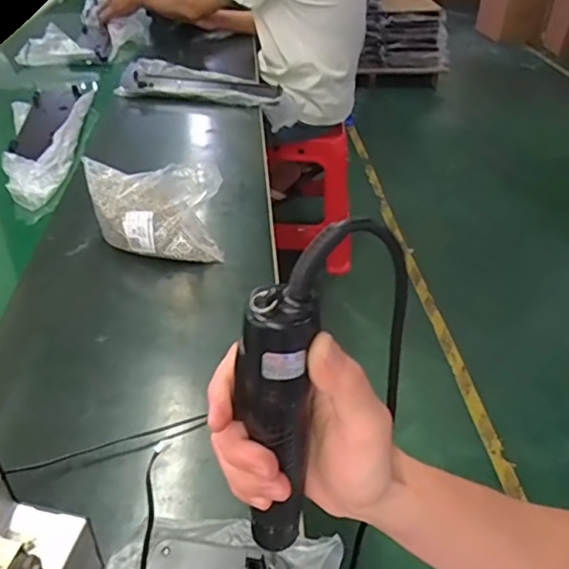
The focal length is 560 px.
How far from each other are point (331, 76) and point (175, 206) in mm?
954

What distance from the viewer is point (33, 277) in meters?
0.724

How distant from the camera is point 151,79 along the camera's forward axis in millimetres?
1270

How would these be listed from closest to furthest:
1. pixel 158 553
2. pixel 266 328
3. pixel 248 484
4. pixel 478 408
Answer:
pixel 266 328, pixel 248 484, pixel 158 553, pixel 478 408

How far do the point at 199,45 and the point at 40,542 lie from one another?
159.0 centimetres

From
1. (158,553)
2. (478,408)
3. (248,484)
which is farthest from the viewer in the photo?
(478,408)

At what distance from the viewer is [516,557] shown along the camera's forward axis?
363 millimetres

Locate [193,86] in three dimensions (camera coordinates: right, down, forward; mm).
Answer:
(-205, -446, 1262)

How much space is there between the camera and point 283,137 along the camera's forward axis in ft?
5.525

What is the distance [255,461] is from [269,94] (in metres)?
1.081

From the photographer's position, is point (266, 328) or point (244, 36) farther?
point (244, 36)

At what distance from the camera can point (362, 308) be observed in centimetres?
177.1

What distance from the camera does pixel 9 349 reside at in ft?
2.009

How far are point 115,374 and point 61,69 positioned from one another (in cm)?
108.6

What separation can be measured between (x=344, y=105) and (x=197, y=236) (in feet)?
3.310

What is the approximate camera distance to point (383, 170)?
2.618m

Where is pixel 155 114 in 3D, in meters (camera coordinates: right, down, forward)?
(-0.288, -0.380, 1.249)

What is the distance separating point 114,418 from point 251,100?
876 millimetres

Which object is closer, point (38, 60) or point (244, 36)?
point (38, 60)

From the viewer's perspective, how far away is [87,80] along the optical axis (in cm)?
143.9

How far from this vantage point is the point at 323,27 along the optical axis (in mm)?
1490

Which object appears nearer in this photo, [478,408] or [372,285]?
[478,408]

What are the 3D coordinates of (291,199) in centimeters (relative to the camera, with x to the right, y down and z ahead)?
(2.6, -30.0, 196.5)
